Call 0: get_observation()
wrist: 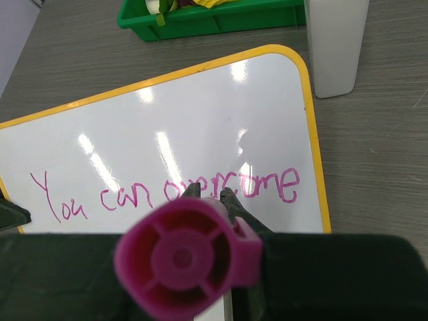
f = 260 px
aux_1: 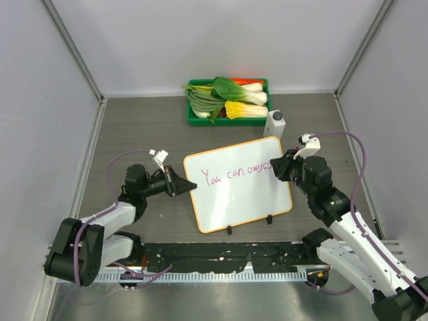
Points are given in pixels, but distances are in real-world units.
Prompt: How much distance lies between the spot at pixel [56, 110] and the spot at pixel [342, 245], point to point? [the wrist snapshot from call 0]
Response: Approximately 278 mm.

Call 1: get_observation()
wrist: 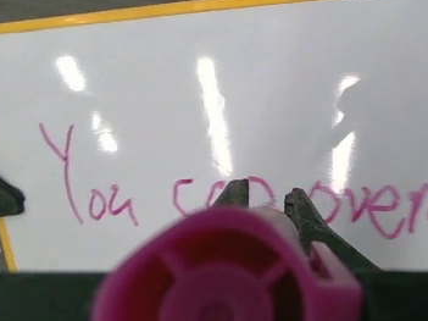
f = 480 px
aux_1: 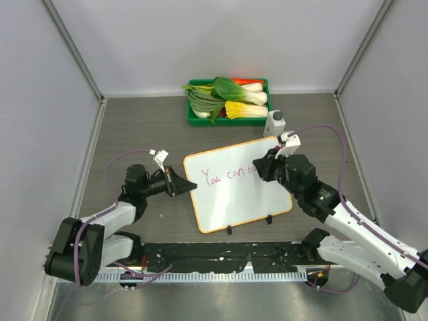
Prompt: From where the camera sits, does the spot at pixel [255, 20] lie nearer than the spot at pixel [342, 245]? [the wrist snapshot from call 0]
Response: No.

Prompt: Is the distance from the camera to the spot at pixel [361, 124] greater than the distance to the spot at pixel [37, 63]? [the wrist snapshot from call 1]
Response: No.

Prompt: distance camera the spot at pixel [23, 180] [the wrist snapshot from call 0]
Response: Somewhere near 291 mm.

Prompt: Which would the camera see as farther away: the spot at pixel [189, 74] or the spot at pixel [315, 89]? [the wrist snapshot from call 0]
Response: The spot at pixel [315, 89], it's more distant.

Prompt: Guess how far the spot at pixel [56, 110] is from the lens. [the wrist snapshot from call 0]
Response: 247 mm or so.

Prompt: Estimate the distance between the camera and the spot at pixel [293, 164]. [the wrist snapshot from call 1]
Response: The spot at pixel [293, 164] sits about 221 mm away.

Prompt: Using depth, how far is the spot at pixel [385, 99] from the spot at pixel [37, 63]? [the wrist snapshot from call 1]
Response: Close to 192 mm.

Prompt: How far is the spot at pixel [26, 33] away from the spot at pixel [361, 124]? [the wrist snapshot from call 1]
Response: The distance is about 191 mm.

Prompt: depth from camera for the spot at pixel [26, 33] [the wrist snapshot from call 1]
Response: The depth is 274 mm.

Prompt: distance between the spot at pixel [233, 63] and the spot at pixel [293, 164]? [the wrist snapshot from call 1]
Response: About 54 mm, straight-line.

